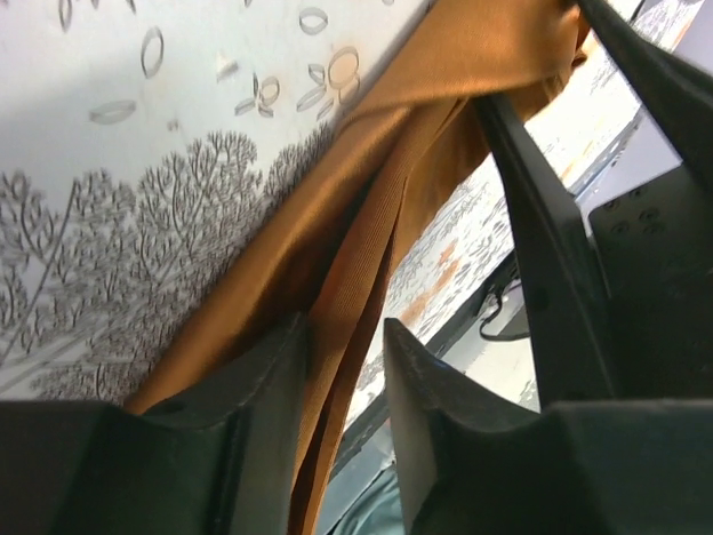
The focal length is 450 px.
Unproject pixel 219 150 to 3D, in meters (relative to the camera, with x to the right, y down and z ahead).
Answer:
(-0.031, -0.026, 0.100)

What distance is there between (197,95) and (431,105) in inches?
2.80

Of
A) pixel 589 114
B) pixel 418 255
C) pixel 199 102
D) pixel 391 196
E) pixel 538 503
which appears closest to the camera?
pixel 538 503

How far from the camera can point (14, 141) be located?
0.068 metres

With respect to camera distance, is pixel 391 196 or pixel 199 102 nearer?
pixel 199 102

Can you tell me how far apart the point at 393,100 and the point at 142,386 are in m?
0.108

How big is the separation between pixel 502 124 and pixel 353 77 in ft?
0.172

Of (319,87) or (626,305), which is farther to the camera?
(626,305)

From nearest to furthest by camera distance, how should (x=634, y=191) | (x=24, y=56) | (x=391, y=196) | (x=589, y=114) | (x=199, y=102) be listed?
(x=24, y=56)
(x=199, y=102)
(x=391, y=196)
(x=634, y=191)
(x=589, y=114)

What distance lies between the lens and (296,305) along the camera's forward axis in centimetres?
14.6

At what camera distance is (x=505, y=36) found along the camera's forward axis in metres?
0.126

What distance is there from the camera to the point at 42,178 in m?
0.074

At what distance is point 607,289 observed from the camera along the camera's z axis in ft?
0.503

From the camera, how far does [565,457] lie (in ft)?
0.104

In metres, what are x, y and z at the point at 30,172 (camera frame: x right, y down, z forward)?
(-0.054, -0.016, 0.072)

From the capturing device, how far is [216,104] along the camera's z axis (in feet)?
0.304

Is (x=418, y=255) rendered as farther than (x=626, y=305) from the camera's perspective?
Yes

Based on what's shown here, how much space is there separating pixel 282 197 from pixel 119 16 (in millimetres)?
64

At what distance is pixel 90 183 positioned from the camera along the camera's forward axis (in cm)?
8.2

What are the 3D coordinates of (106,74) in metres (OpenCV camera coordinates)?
(-0.041, -0.032, 0.073)

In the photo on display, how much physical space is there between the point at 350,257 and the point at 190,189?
0.051m

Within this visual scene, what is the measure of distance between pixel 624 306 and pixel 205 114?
13.7 cm

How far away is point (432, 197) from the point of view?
173 millimetres
